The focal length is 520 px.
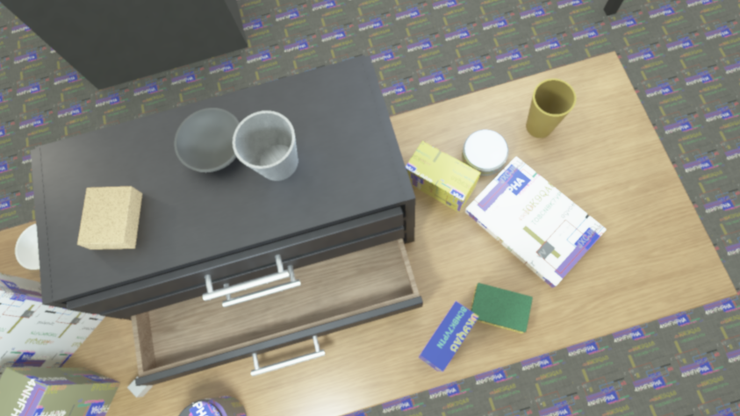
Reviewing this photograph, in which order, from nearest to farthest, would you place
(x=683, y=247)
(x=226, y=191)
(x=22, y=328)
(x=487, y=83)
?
(x=226, y=191), (x=22, y=328), (x=683, y=247), (x=487, y=83)

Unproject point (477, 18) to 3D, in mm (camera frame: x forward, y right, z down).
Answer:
(2169, 452, -790)

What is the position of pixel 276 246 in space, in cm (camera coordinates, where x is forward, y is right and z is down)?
(73.5, -13.2, 5.4)

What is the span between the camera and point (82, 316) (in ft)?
2.99

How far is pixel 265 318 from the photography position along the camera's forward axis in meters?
0.93

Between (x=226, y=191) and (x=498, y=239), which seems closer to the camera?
(x=226, y=191)

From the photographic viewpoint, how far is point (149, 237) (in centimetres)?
73.5

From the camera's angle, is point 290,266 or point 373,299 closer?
point 290,266

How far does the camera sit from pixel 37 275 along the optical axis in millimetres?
1004

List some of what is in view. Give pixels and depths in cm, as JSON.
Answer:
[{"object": "book", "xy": [535, 221], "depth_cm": 93.8}, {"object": "sponge", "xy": [501, 307], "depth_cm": 89.3}, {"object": "cup", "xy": [551, 103], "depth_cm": 97.6}, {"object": "box", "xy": [110, 218], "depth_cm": 71.4}]

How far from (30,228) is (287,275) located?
0.59 meters

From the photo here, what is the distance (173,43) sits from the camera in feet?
6.78

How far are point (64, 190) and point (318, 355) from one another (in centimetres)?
46.2

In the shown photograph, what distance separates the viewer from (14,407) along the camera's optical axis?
0.74m

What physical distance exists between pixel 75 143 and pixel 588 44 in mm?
1945

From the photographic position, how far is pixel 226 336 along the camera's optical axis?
92.3 cm

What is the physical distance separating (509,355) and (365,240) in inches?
13.01

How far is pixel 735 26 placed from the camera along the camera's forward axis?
2.07 m
